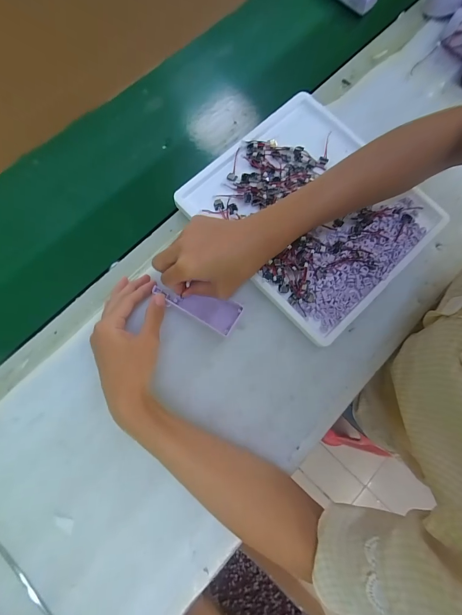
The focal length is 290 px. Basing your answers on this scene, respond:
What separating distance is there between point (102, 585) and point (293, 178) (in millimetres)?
516

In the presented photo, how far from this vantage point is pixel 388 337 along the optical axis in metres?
0.362

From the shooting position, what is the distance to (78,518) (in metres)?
0.311

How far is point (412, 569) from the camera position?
202 mm

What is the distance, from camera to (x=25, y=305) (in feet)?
1.328

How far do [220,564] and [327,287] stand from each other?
1.072ft

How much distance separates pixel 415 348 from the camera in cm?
30.3

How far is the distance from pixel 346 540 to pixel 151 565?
0.674 feet

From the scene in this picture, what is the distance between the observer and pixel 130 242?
0.452 m

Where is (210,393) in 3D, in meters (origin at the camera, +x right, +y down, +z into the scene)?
(-0.024, 0.102, 0.345)

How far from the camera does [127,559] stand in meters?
0.309

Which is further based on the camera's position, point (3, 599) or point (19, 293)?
point (19, 293)

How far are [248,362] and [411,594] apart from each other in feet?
0.750

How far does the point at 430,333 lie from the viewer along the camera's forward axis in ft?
0.949

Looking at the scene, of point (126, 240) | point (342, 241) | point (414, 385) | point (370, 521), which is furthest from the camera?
point (126, 240)

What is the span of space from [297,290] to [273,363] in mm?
95

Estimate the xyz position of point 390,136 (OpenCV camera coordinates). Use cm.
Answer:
(17.2, -18.5, 31.3)

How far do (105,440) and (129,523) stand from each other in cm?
9.1

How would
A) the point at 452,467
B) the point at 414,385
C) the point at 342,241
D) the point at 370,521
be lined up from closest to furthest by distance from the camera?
1. the point at 452,467
2. the point at 370,521
3. the point at 414,385
4. the point at 342,241

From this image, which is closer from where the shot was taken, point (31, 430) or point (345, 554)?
point (345, 554)

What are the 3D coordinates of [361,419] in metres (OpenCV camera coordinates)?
(0.214, 0.182, 0.474)

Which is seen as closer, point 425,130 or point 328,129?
point 425,130

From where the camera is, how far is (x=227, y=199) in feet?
1.242
